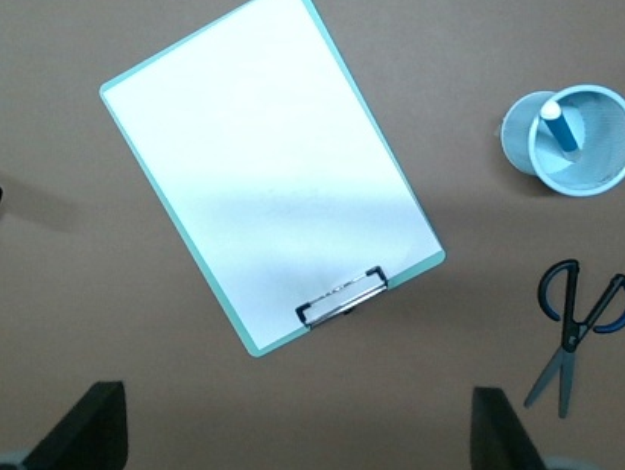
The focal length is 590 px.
[INFO] range the blue marker at pixel <555, 128> to the point at <96, 122> (mm): 428
[INFO] the blue marker at pixel <555, 128> observed depth (mm): 466
[INFO] lens-to-point at <444, 148> distance (mm): 562
[INFO] camera-to-point at <353, 8> distance (mm): 542
